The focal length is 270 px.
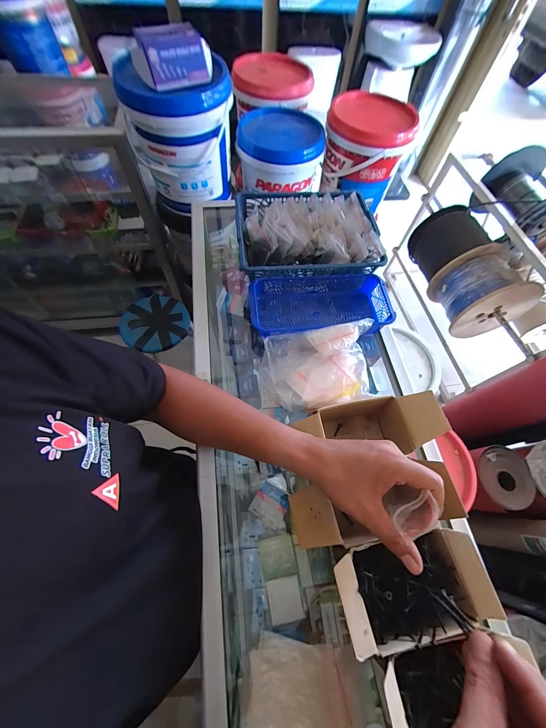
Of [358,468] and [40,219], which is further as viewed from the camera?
[40,219]

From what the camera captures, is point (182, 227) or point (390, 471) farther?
point (182, 227)

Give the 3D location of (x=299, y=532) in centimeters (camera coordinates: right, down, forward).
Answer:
(3.2, 20.4, 33.1)

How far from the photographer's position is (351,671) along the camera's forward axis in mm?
313

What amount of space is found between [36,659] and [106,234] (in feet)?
4.82

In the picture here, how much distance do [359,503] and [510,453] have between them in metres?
1.12

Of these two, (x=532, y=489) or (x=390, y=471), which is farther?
(x=532, y=489)

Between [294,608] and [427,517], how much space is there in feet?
1.14

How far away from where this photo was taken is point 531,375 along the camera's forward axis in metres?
1.03

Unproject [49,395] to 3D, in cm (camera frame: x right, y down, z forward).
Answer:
(-18.3, 2.6, 22.6)

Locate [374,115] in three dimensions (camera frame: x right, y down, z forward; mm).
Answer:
(365, -890, 983)

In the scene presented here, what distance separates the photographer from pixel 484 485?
1.00 m

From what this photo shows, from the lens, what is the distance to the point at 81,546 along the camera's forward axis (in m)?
0.20

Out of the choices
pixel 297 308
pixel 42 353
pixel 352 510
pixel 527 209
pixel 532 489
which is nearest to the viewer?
pixel 42 353

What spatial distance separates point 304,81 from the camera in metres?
0.98

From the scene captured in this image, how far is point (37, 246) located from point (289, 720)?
1.77 m

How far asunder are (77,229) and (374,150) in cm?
124.6

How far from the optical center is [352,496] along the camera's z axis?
272 millimetres

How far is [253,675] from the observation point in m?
0.31

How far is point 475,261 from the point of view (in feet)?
3.91

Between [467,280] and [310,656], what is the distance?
1.37 meters

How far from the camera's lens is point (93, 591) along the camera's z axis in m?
0.20

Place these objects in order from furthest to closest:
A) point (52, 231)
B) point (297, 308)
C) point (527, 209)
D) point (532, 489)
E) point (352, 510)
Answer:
point (52, 231) > point (527, 209) > point (532, 489) > point (297, 308) > point (352, 510)
